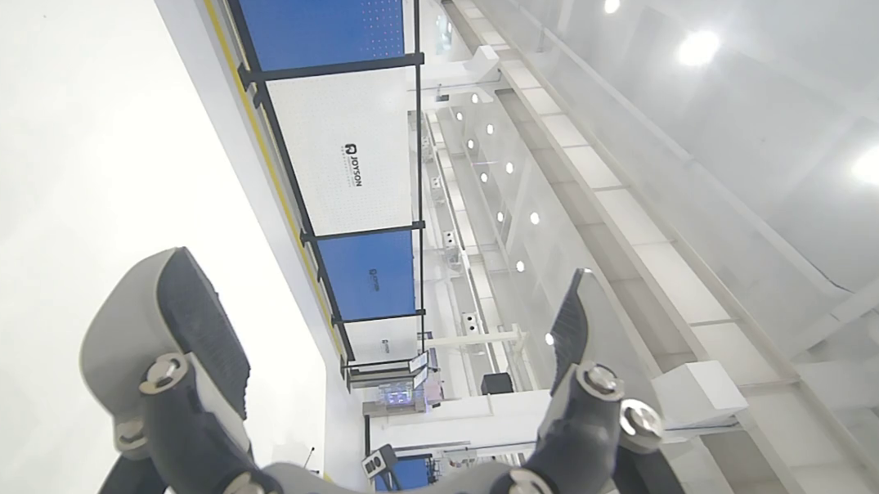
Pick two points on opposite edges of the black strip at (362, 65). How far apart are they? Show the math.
Actual size ≈ 106.1 cm
Edges: (250, 78), (424, 58)
Apparent size = √((424 - 250)² + (78 - 58)²) = 175 px
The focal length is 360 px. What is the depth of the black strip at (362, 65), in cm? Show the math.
Depth = focal length × actual size / apparent size = 360 × 106.1 / 175 = 218.3 cm
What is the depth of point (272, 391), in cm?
58.8
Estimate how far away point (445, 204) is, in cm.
634.8
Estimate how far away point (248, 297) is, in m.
0.530
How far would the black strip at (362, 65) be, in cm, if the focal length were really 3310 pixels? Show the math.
Depth = focal length × actual size / apparent size = 3310 × 106.1 / 175 = 2006.8 cm
